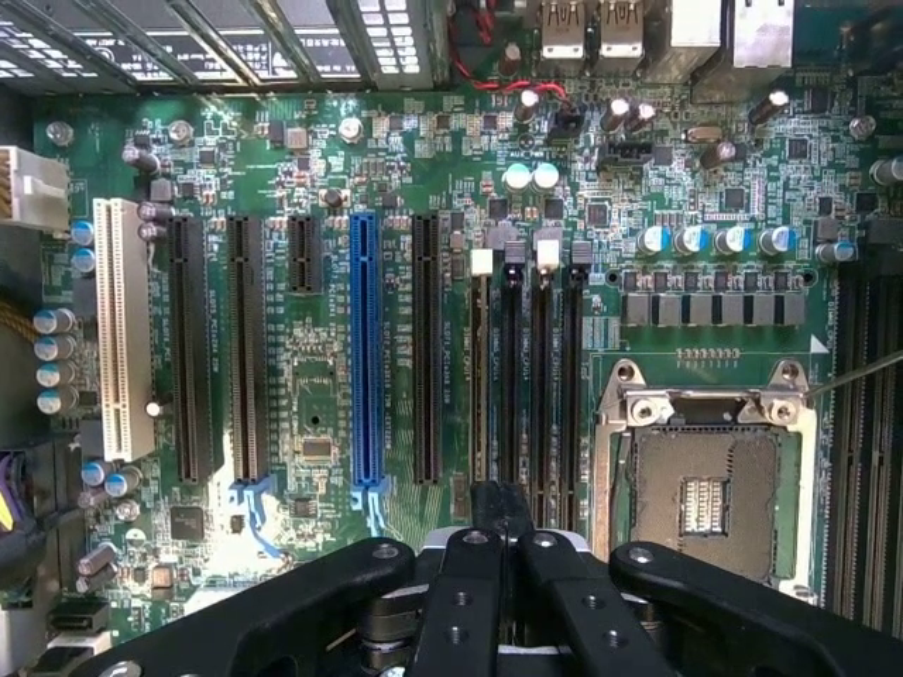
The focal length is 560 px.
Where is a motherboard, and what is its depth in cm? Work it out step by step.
Position in the image: (400, 299)
Endpoints: (78, 369), (835, 341)
Size in the image = √((835 − 78)² + (369 − 341)²) = 758 px
Actual size ≈ 26.1 cm
Distance = focal length × actual size ÷ size in the image = 560 × 26.1 ÷ 758 = 19.3 cm
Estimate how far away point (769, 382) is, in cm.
18.9
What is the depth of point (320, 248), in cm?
18.6
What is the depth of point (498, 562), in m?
0.104
